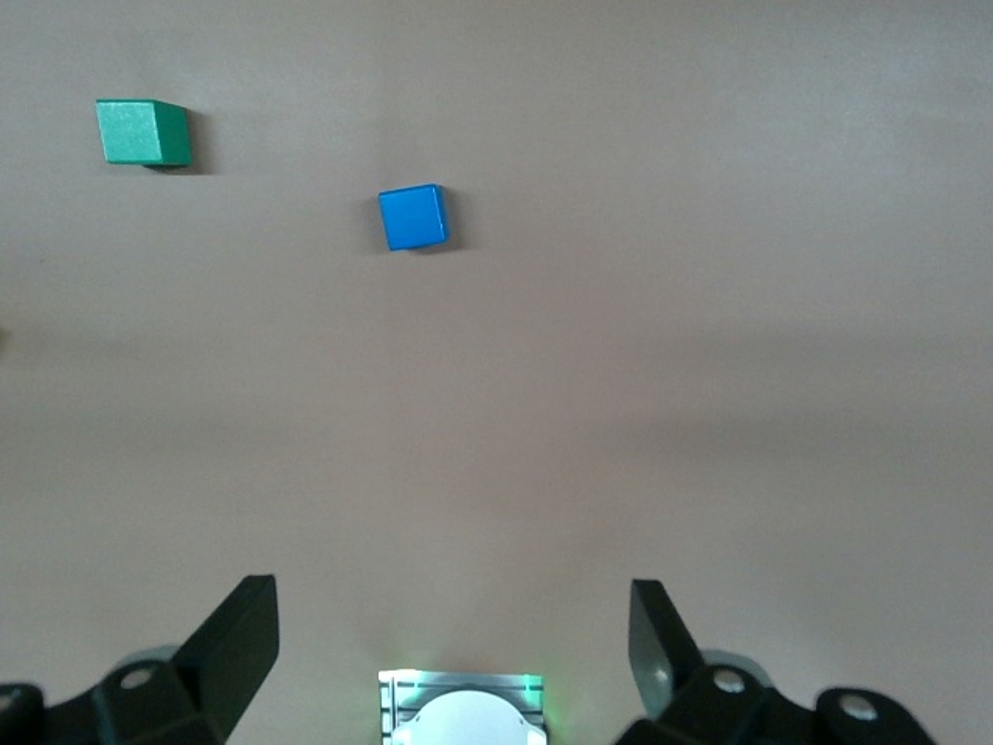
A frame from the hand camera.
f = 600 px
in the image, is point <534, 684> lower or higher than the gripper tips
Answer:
lower
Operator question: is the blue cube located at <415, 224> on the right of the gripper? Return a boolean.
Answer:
false
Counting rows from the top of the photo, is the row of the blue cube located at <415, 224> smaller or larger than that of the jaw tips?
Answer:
smaller
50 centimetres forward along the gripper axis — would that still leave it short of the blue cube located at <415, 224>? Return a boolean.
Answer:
false
